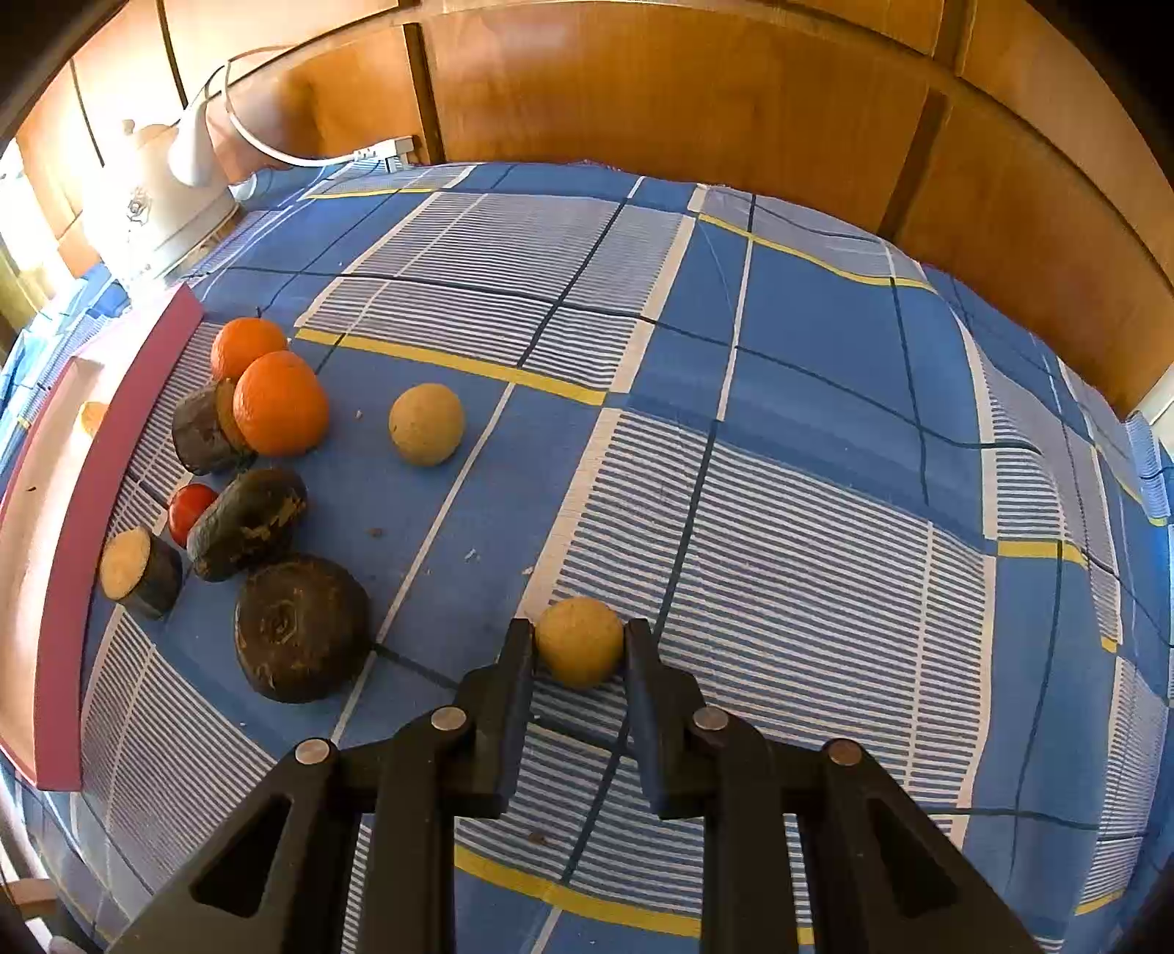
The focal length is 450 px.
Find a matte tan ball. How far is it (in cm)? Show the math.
Pixel: (580, 641)
Edge pixels: (579, 595), (579, 690)
Span in pixels = 690 - 595 = 95 px
True span ≈ 2.5 cm
Distance from the camera = focal length · true span / span in pixels = 450 · 2.5 / 95 = 11.8 cm
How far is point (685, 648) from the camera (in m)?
0.124
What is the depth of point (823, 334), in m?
0.181
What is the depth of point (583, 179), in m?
0.244
